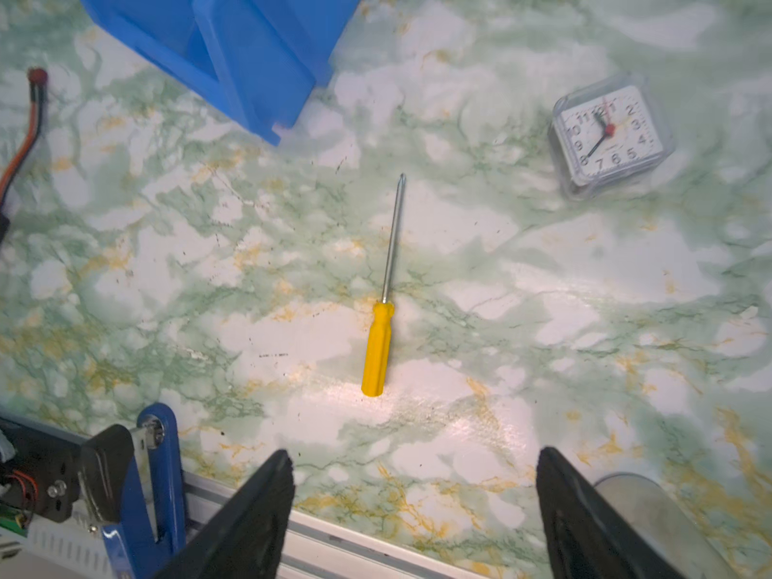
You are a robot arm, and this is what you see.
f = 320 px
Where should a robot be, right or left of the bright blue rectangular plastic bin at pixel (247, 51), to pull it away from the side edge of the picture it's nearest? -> Right
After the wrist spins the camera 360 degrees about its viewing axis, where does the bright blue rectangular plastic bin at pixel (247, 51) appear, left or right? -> Left
